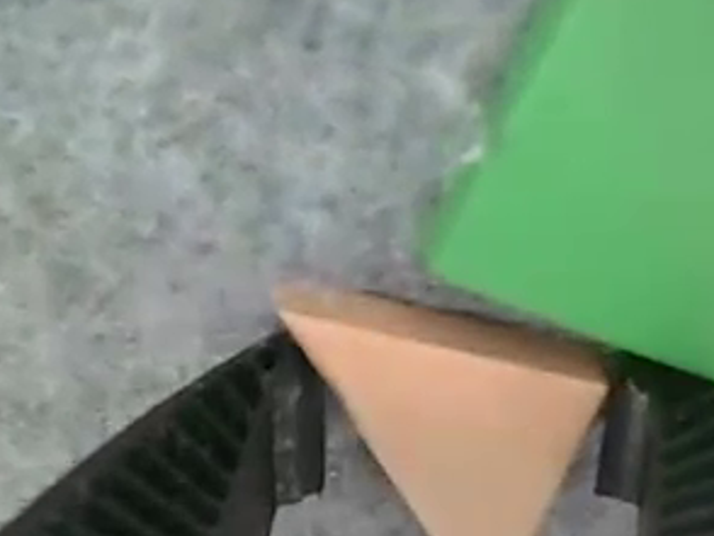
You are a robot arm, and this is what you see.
What's the depth to the tan triangle at pixel (460, 420)? Roughly 0.114 metres from the viewpoint.
Compute the norm of the vector from the point at (547, 158) to the tan triangle at pixel (460, 420). My estimate is 0.032 metres.
Tell which is farther away: the point at (30, 294) or the point at (547, 158). The point at (30, 294) is more distant.
Distance from the green square at pixel (676, 178) to the point at (137, 284)? The distance is about 0.056 metres.
Looking at this photo, what's the depth of the point at (137, 284)? 0.116 metres from the camera.
What is the depth value of the green square at pixel (676, 178)? It's 0.096 metres away.
